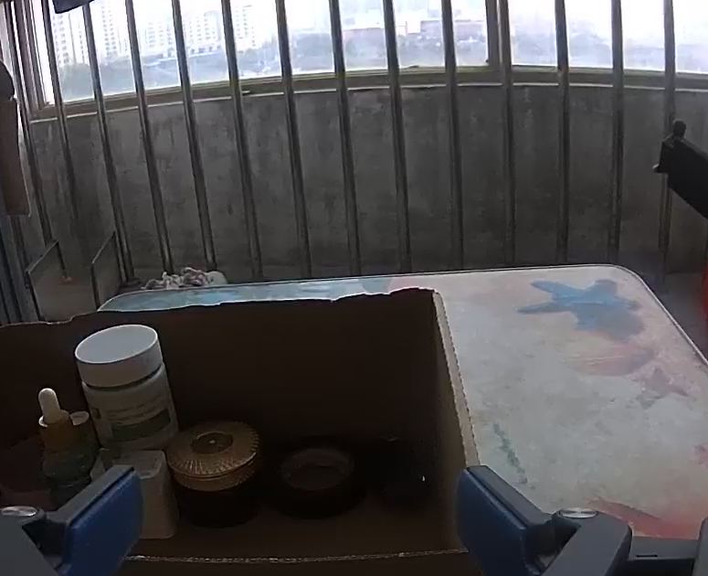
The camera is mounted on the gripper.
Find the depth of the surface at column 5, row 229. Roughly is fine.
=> It's about 1.5 meters away.
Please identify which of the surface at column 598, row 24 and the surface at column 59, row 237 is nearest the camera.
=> The surface at column 598, row 24 is closer.
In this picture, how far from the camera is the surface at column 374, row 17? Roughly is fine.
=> Somewhere near 1.7 meters.
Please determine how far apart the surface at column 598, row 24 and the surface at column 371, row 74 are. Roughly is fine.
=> The distance is about 0.6 meters.
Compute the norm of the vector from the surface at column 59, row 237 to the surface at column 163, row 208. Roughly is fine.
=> I'd say 0.4 meters.
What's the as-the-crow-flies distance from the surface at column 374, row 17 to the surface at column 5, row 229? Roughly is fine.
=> Just about 1.1 meters.
